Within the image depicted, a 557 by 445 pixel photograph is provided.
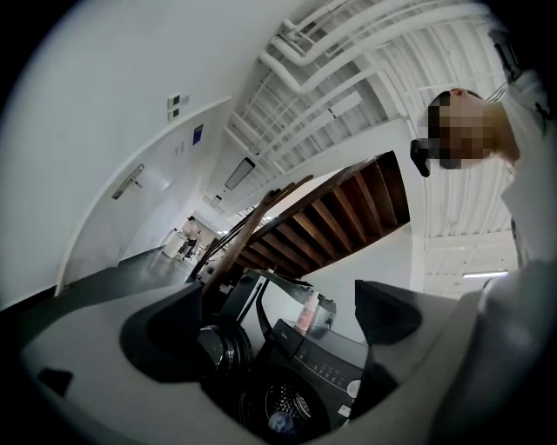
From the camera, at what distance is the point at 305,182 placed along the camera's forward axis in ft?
5.458

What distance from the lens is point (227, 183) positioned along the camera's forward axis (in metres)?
2.541

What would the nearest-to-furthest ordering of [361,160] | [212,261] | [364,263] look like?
[361,160] → [364,263] → [212,261]

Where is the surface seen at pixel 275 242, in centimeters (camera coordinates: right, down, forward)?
(-5.5, 30.6, 187.8)

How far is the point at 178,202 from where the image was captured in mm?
2222

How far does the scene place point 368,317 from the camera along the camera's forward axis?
0.257 feet

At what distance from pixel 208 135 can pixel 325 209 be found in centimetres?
168.1

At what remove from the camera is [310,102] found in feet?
3.503

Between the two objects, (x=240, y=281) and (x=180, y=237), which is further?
(x=180, y=237)

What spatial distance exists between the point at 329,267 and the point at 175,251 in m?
4.032

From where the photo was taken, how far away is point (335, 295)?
1681 mm

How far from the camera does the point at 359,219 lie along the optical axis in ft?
5.398

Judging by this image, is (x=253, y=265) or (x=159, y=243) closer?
(x=253, y=265)

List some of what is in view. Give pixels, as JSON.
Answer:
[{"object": "drum", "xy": [288, 404]}, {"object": "bluish cloth", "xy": [277, 424]}]

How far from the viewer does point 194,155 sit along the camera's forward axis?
1.408 metres

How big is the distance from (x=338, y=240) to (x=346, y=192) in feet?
2.369

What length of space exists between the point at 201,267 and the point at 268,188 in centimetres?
260.0

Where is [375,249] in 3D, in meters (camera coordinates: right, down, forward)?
(1.438, 0.420, 1.681)
